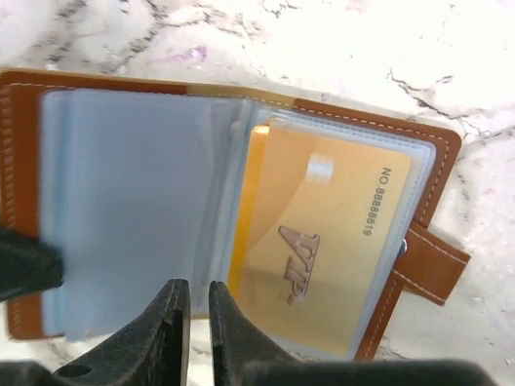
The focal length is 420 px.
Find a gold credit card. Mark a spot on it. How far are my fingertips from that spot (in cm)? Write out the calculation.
Where the fingertips would meet: pixel (198, 290), depth ≈ 14.9 cm
Gold credit card: pixel (324, 182), depth ≈ 14.4 cm
Forward = object depth - fingertip depth = 14.4 - 14.9 = -0.5 cm
Right of the fingertips ≈ 4.3 cm
Down from the fingertips ≈ -3.7 cm
Distance = sqrt(forward^2 + right^2 + down^2) = sqrt((-0.5)^2 + 4.3^2 + (-3.7)^2) = 5.7 cm
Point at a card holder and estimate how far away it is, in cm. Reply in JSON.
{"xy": [148, 141], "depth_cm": 12.8}
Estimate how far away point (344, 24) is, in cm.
14.6
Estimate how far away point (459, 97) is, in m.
0.142
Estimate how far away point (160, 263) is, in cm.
15.0
